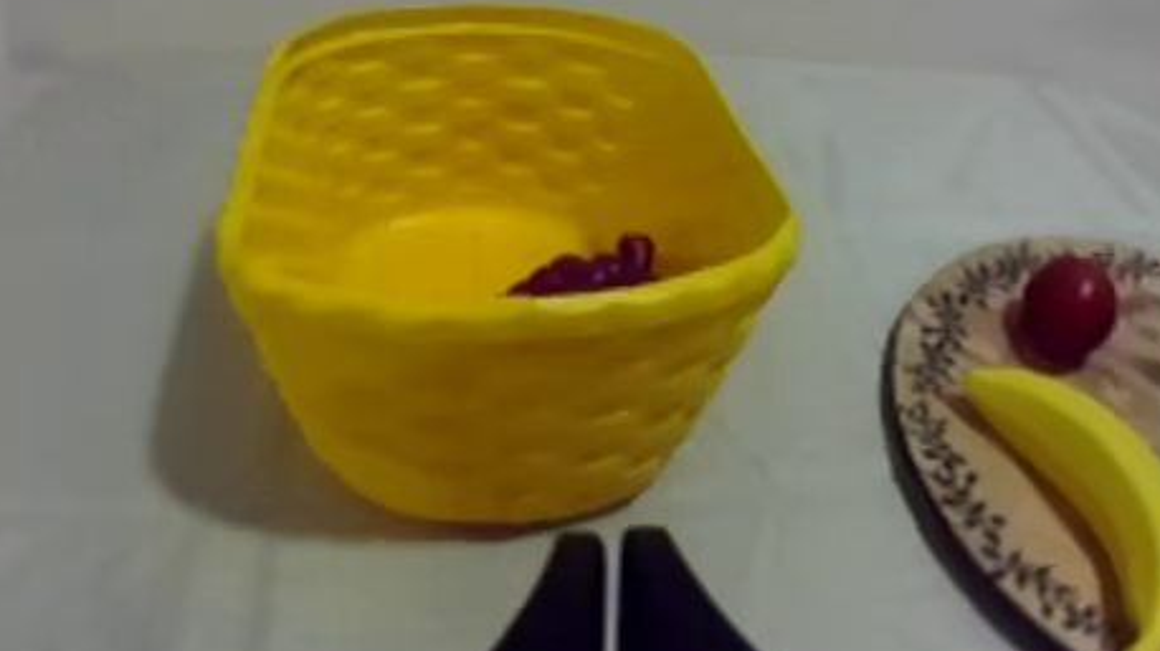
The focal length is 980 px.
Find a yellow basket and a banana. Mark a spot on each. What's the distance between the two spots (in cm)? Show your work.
Yellow basket: at (495, 398), depth ~ 29.2 cm
Banana: at (1105, 500), depth ~ 35.3 cm
Offset across the image ~ 24.1 cm
Depth offset = 35.3 - 29.2 = 6.1 cm
Total distance = sqrt(offset across the image**2 + depth offset**2) = sqrt(24.1**2 + 6.1**2) = 24.9 cm
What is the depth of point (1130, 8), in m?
0.686
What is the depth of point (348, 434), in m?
0.315
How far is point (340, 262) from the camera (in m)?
0.458
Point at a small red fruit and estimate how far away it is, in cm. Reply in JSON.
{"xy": [1067, 305], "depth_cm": 42.6}
